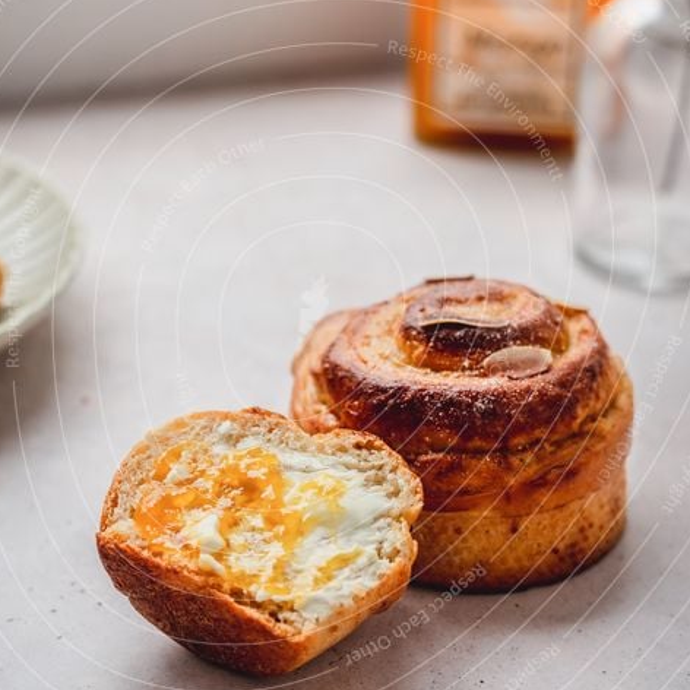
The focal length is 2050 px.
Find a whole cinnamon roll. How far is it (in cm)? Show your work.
Pixel: (484, 423)
Endpoints: (355, 309), (613, 543)
Apparent size = √((613 - 355)² + (543 - 309)²) = 348 px
Real size ≈ 9.5 cm
Distance from the camera = focal length × real size / apparent size = 2050 × 9.5 / 348 = 56.0 cm
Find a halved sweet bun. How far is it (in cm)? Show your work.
Pixel: (259, 534)
Endpoints: (98, 534), (411, 537)
Apparent size = √((411 - 98)² + (537 - 534)²) = 313 px
Real size ≈ 8.1 cm
Distance from the camera = focal length × real size / apparent size = 2050 × 8.1 / 313 = 53.1 cm
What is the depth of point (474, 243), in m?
0.73
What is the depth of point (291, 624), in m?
0.52
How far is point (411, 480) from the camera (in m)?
0.54
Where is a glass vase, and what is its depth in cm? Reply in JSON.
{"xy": [664, 133], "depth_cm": 74.1}
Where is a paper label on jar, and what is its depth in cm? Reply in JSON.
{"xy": [509, 48], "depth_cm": 77.0}
